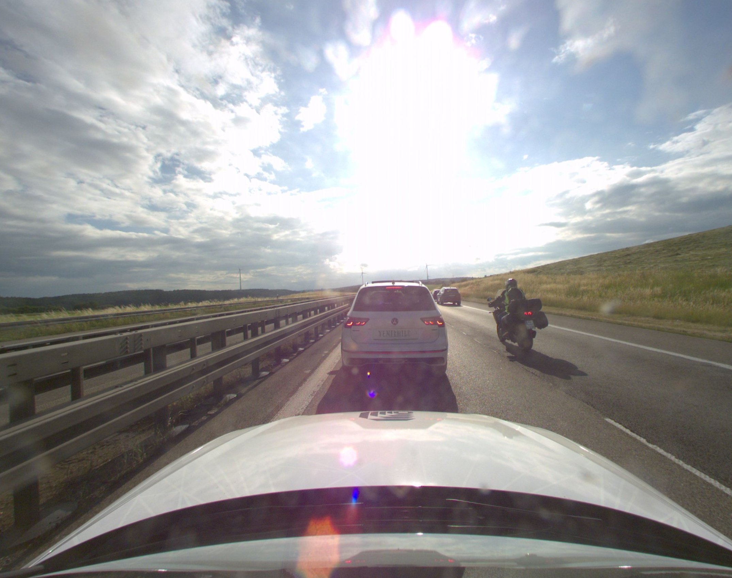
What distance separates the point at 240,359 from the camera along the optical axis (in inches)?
193

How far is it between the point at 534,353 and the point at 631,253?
6798cm

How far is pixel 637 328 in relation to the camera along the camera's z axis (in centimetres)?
1153

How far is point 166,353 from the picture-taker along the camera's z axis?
3.84 meters

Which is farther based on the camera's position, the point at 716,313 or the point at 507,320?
the point at 716,313

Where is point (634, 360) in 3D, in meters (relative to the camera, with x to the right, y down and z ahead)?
(5.45, 1.42, 6.43)

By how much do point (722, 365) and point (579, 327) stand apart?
20.6 feet

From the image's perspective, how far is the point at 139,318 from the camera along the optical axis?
2198 centimetres

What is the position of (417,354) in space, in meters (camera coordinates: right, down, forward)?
(0.79, 0.99, 5.05)

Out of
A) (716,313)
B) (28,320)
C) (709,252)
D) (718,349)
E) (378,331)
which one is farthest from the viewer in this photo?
(709,252)

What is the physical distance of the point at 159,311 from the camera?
24134 millimetres

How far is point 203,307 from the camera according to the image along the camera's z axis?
29.5 m

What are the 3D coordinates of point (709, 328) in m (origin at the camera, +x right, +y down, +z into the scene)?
(12.07, 1.38, 11.03)

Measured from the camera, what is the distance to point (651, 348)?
25.2 feet

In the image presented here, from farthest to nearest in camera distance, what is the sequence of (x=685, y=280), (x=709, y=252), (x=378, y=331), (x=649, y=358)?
(x=709, y=252)
(x=685, y=280)
(x=649, y=358)
(x=378, y=331)

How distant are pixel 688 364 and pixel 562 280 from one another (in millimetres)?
38760

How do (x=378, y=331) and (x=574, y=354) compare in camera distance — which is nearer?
(x=378, y=331)

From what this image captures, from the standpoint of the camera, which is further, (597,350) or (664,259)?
(664,259)

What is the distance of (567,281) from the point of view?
40.5m

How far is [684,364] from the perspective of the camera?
6043 millimetres

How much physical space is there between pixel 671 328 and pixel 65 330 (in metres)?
26.2

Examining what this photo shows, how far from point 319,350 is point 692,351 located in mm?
8812

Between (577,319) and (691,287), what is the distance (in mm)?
13645
